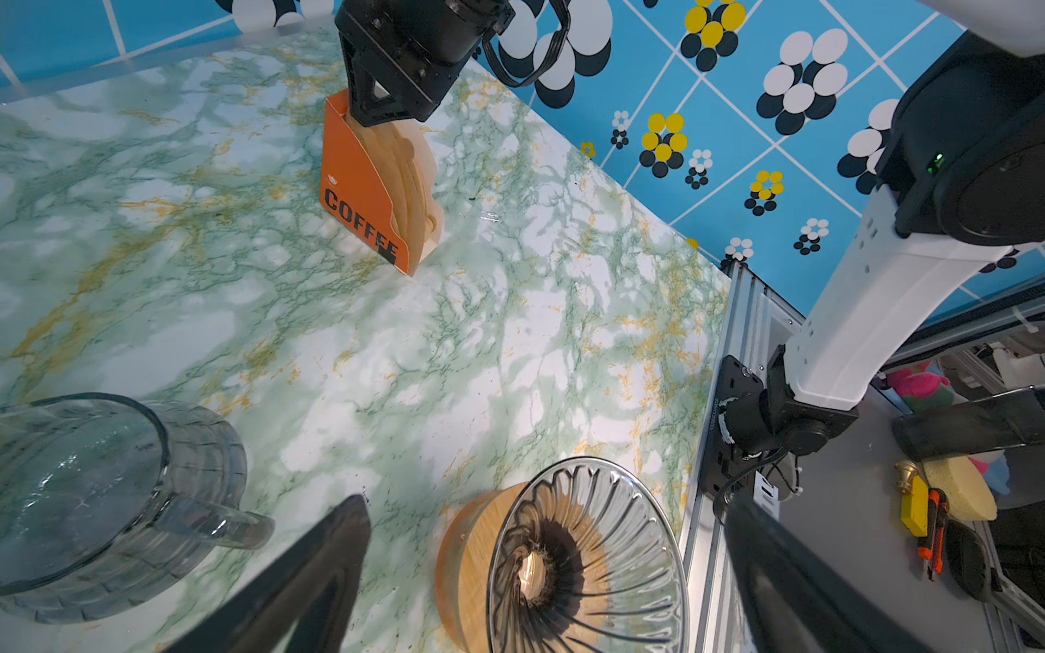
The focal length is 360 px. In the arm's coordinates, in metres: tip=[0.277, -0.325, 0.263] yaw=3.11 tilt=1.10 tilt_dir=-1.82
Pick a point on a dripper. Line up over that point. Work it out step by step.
Dripper: pixel (588, 559)
Going straight down, the gripper lands at: (411, 548)
Gap right in the picture ≈ 0.097 m
Gap up in the picture ≈ -0.008 m
Picture right, in the arm's axes = (cos(yaw), sin(yaw)) = (cos(3.11), sin(3.11)) = (-1.000, 0.032)
Picture up, in the arm's axes = (-sin(yaw), cos(yaw)) = (-0.032, -1.000)
Move = gap right · picture right + gap up · picture up = 0.097 · (-1.000, 0.032) + (-0.008) · (-0.032, -1.000) = (-0.097, 0.011) m
Goal = tip + move = (0.277, -0.325) + (-0.097, 0.011) = (0.180, -0.314) m
Length of the move = √((-0.097)² + 0.011²) = 0.098 m
Lined up before the move (within 0.02 m)? 0.098 ≥ 0.02, so no
